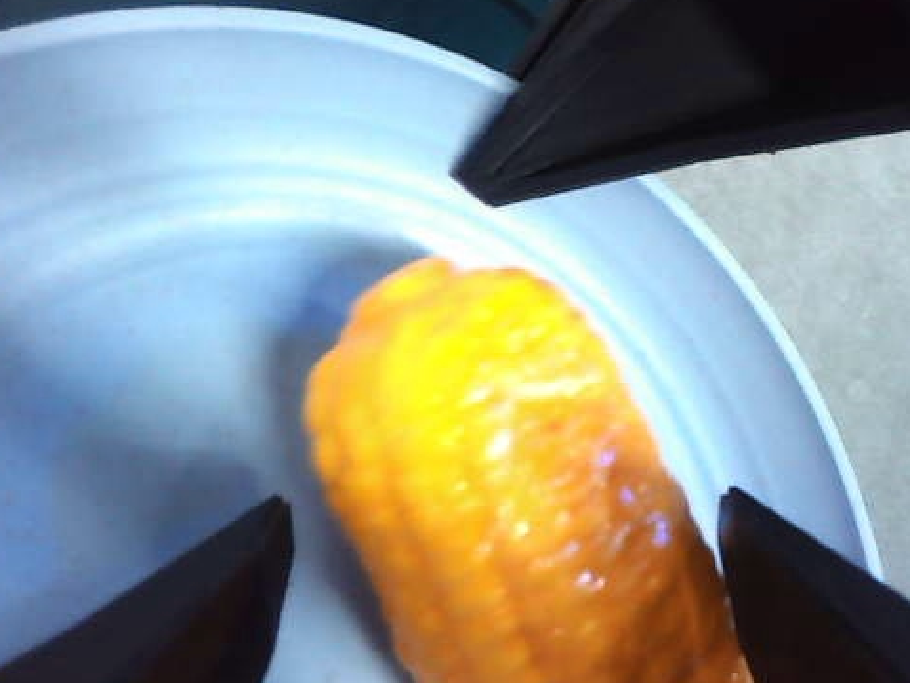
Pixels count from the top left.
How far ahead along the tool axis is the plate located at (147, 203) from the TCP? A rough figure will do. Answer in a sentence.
Projected onto the approach axis, the distance from the fingertips to the plate comes to 0.05 m.

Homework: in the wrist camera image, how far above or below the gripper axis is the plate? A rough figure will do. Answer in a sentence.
In the gripper frame, the vertical correction needed to align with the plate is 0.03 m up.

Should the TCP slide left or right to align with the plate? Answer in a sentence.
To grasp the plate, the jaws have to slide left.

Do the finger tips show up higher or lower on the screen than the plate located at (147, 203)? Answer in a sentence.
The finger tips are lower in the shot.

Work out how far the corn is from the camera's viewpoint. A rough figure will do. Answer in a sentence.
Along the camera's viewing axis, the corn is 0.12 m out.

